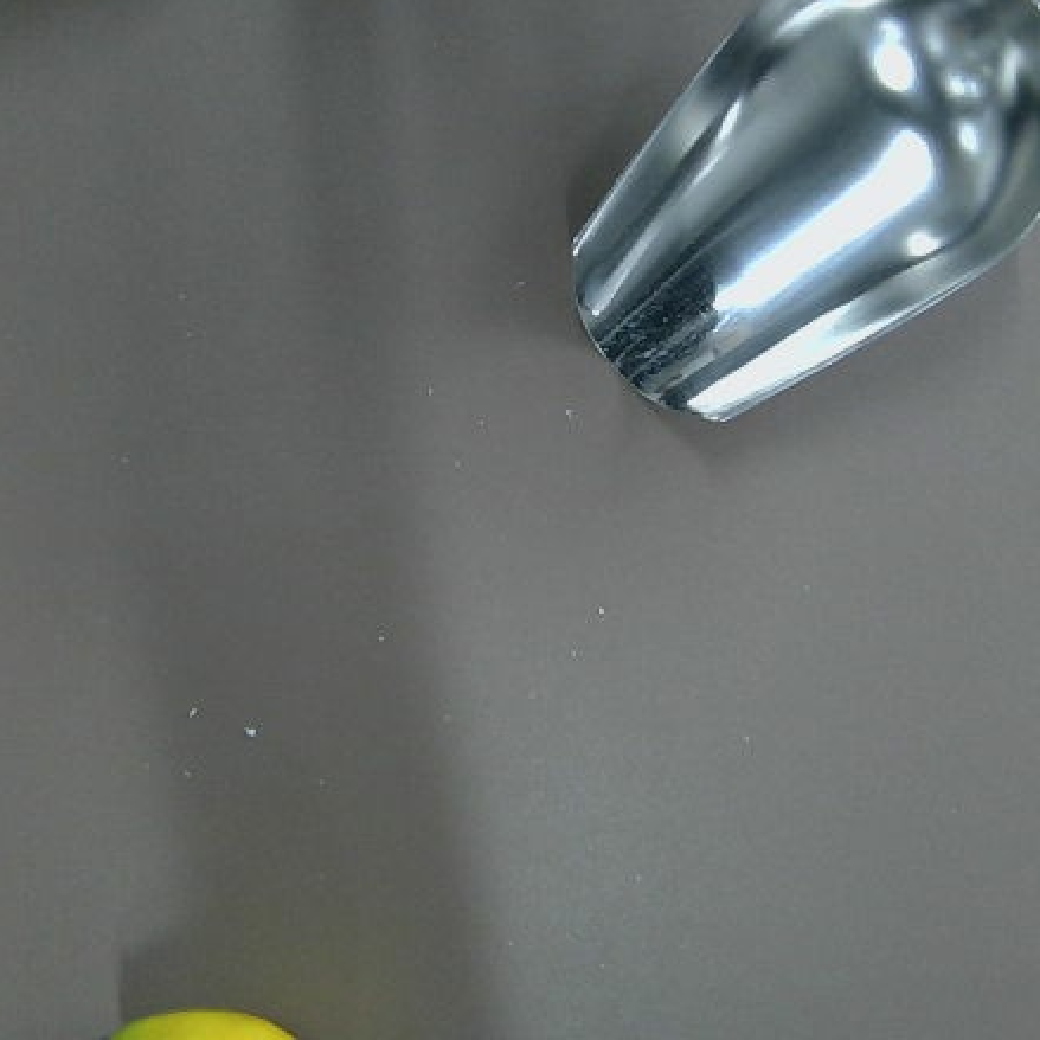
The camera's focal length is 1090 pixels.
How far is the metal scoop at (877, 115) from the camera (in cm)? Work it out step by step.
Physical size ≈ 9.8 cm
Edge pixels: (765, 3), (1011, 249)
Size in pixels = √((1011 − 765)² + (249 − 3)²) = 348 px
Distance = focal length × physical size / size in pixels = 1090 × 9.8 / 348 = 30.7 cm
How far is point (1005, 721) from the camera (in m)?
0.347
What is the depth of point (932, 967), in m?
0.352
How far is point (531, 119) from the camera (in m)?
0.337
